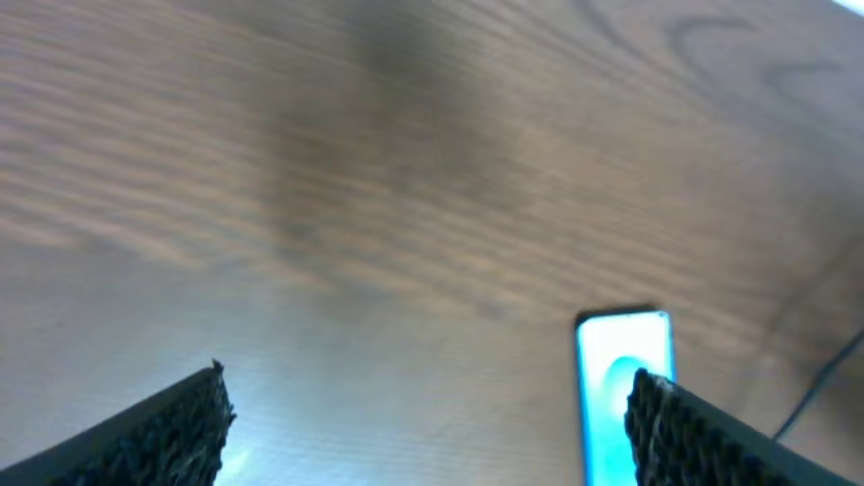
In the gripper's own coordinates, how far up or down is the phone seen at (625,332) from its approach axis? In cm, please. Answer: Down 11.7 centimeters.
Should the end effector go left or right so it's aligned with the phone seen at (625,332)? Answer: Right.
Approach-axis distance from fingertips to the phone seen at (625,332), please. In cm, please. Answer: Approximately 17.4 centimeters.
